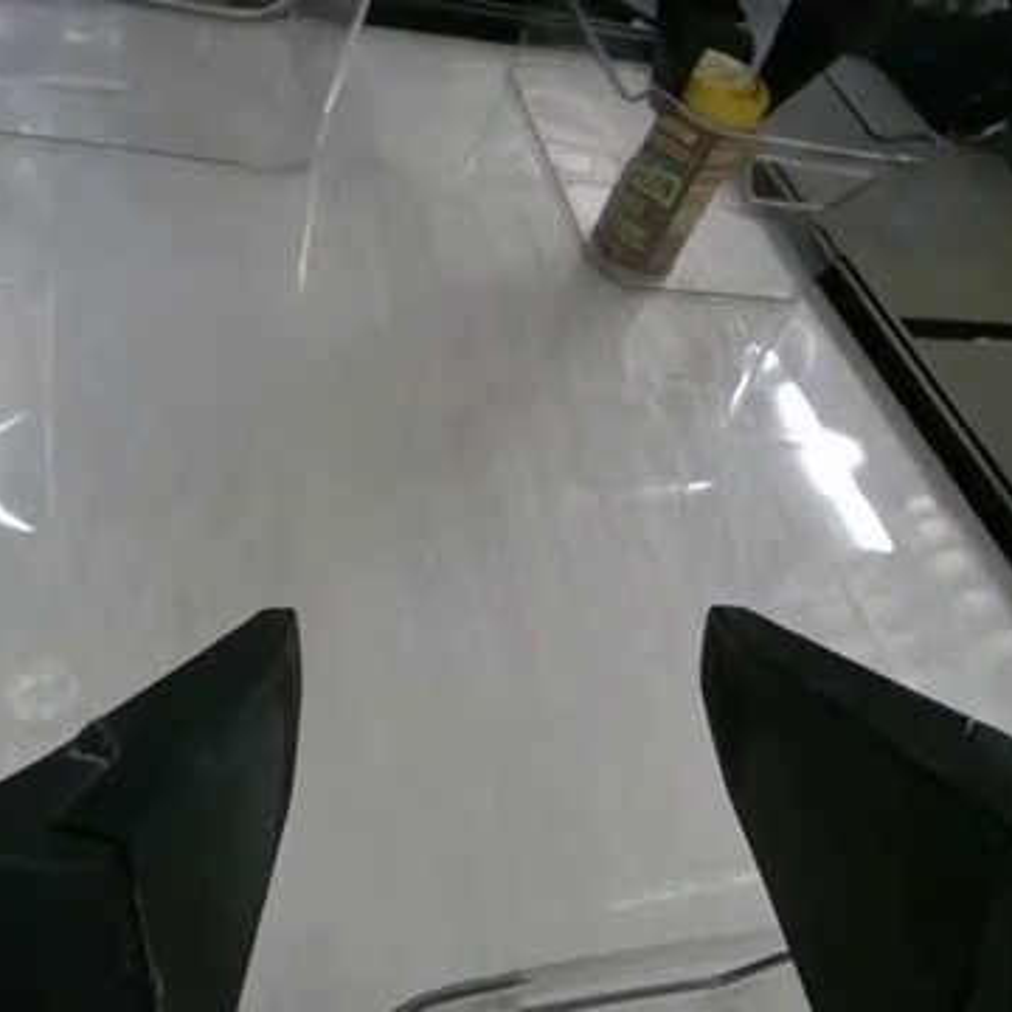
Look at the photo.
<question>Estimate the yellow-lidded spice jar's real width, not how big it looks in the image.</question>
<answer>4.5 centimeters</answer>
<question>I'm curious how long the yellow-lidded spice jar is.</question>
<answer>11.7 centimeters</answer>
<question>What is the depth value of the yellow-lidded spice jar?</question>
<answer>44.7 centimeters</answer>
